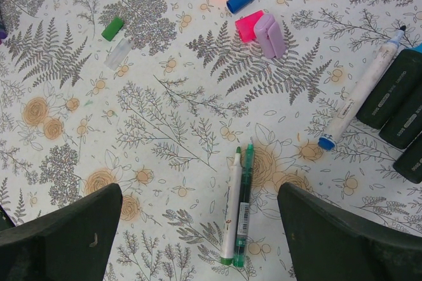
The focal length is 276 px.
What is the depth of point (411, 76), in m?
0.239
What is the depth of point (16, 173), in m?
0.345
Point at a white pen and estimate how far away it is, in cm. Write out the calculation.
Position in the image: (360, 88)
Opposite edges: (323, 148), (401, 30)
Apparent size = sqrt((401 - 323)^2 + (148 - 30)^2) = 141 px
True size: about 13.4 cm
Distance = focal length * true size / apparent size = 276 * 13.4 / 141 = 26.2 cm
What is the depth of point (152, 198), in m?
0.292
